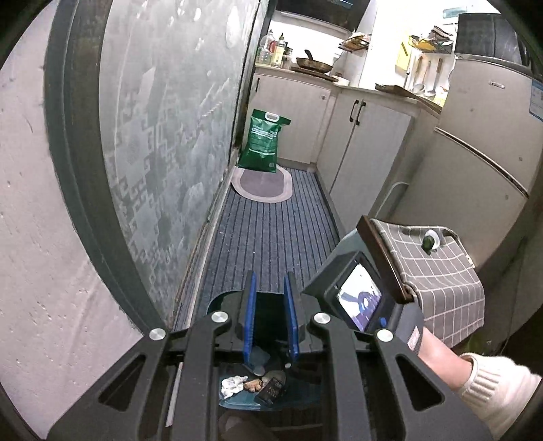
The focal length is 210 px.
Estimate the true distance between pixel (386,119) and pixel (347,105).
a) 685 millimetres
b) 224 millimetres
c) 472 millimetres
d) 325 millimetres
Answer: c
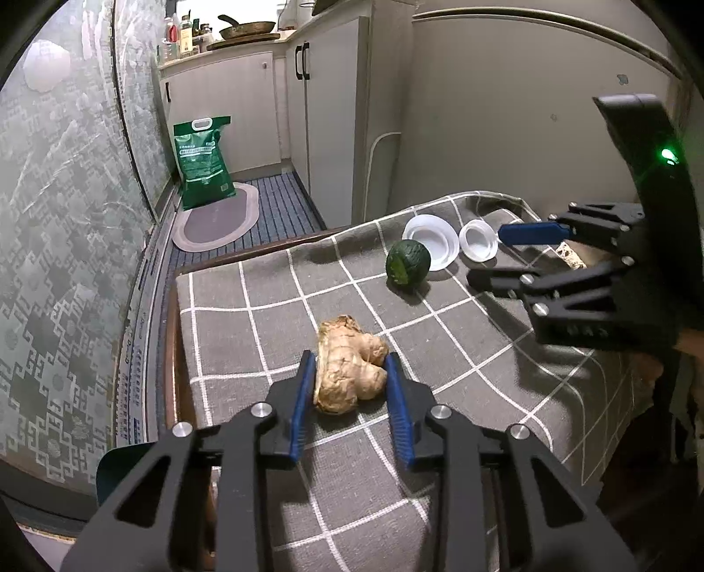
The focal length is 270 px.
Estimate the true distance between pixel (498,362) and pixel (420,220).
a) 107 millimetres
b) 58 millimetres
Answer: a
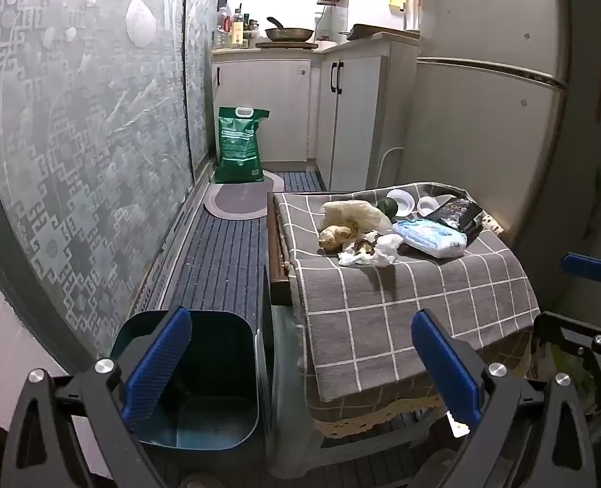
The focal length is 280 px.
Estimate the true distance between pixel (151,241) and pixel (513,201).
a) 1206 millimetres
b) 828 millimetres
c) 568 millimetres
d) 390 millimetres
Answer: b
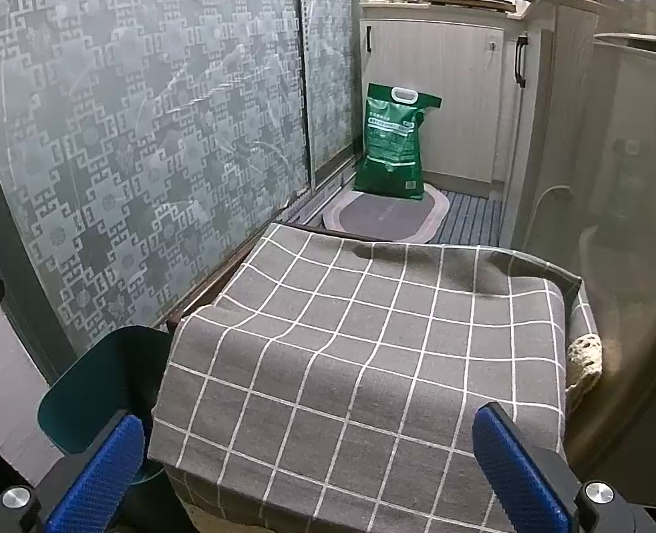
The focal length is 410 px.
Estimate the true distance between pixel (455,126) and pixel (71,242).
a) 724 millimetres
b) 391 millimetres
c) 211 millimetres
d) 1342 millimetres
Answer: d
